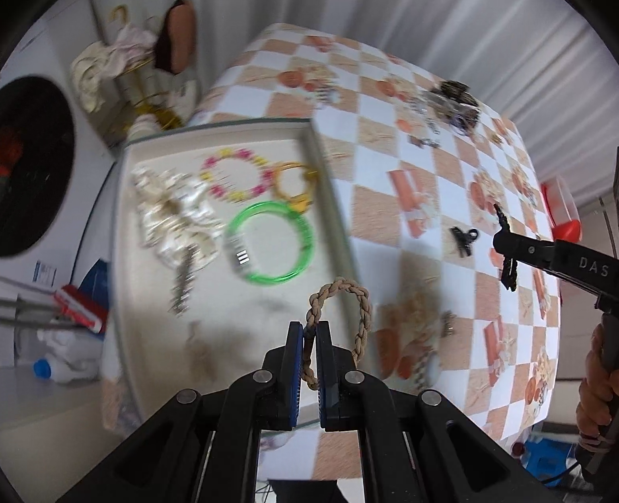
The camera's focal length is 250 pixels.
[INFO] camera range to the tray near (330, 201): 23.1 centimeters.
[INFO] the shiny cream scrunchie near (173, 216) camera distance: 19.5 centimeters.
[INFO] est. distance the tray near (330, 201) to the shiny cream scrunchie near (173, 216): 14.7 centimeters.
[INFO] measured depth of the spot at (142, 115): 60.6 centimeters.
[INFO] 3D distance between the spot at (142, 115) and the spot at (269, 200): 77.7 centimeters.
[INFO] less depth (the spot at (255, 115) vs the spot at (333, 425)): The spot at (333, 425).
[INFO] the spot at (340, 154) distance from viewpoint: 28.6 centimeters.
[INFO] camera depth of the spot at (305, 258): 22.5 centimeters.
